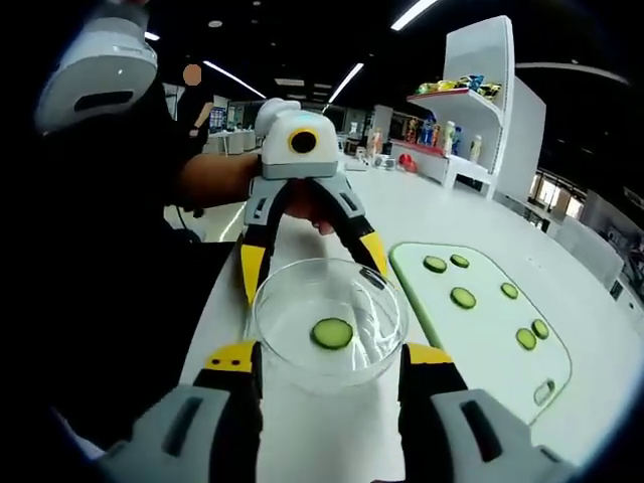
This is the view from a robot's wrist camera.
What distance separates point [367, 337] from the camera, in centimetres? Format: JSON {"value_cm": 14.4}
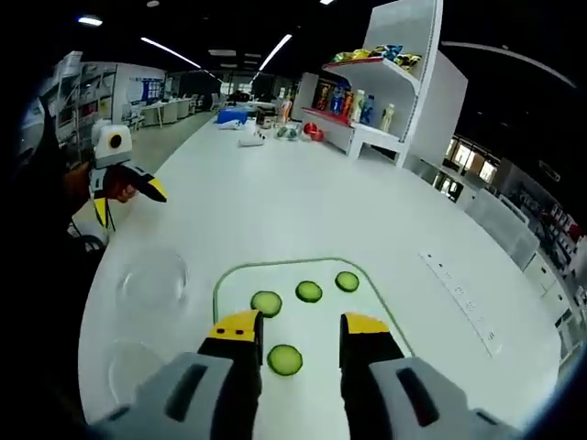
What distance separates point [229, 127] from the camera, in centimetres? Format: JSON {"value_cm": 92.3}
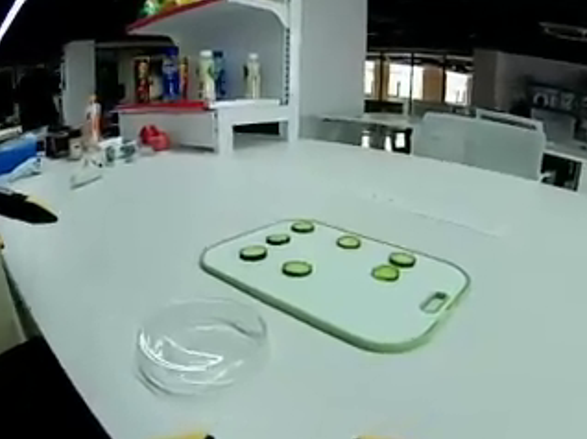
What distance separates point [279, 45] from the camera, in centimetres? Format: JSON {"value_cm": 136.6}
